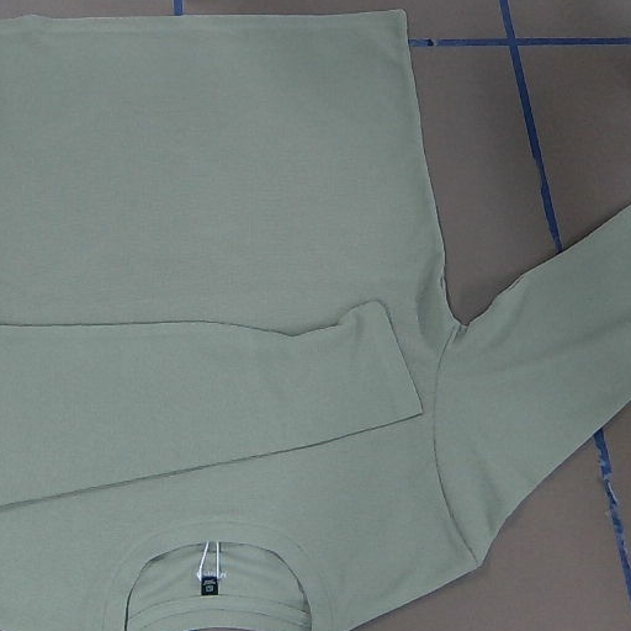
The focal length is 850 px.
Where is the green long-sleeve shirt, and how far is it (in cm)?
(206, 371), 83.3 cm
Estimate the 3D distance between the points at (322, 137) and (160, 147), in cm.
18.1
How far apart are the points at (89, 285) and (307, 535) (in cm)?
32.4
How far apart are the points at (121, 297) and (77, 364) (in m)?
0.081
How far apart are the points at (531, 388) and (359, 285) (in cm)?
19.8
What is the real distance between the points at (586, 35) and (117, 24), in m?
0.565
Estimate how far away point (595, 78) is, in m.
1.008
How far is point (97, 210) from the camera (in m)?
0.905
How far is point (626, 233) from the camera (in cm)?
92.0
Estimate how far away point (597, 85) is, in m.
1.007
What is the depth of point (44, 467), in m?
0.784
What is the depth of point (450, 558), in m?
0.765
